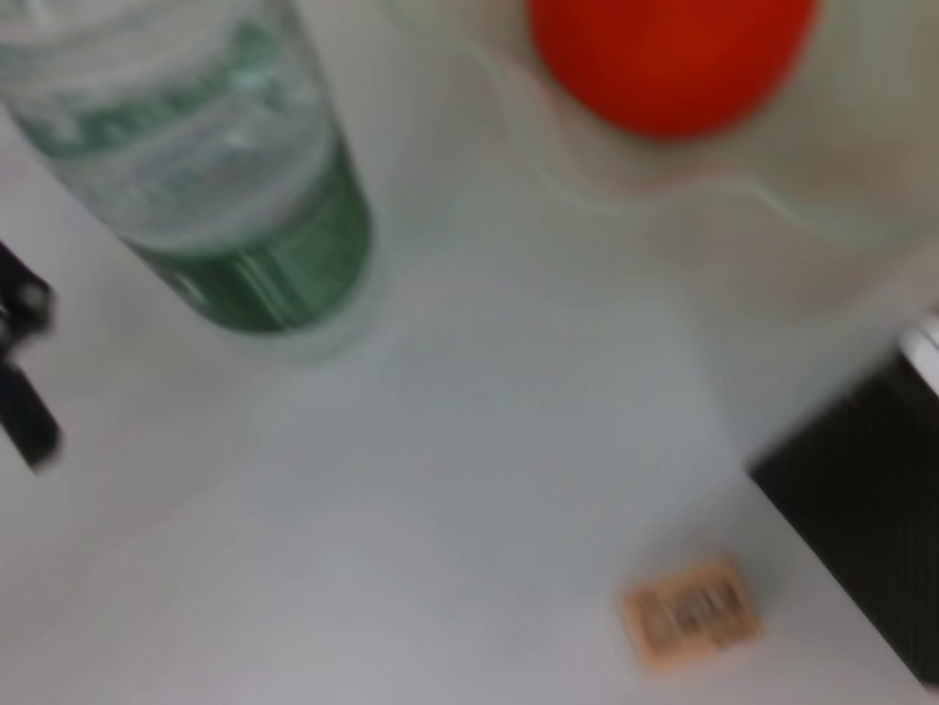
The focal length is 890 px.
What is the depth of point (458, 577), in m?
0.249
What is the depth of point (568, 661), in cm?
24.1
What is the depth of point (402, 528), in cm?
25.3
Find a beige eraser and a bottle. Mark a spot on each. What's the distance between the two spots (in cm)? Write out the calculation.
Beige eraser: pixel (690, 616), depth ≈ 23.2 cm
Bottle: pixel (181, 113), depth ≈ 16.1 cm
Difference in the image plane ≈ 15.5 cm
Depth difference = 23.2 - 16.1 = 7.1 cm
Straight-line distance = √(difference in the image plane² + depth difference²) = √(15.5² + 7.1²) = 17.0 cm
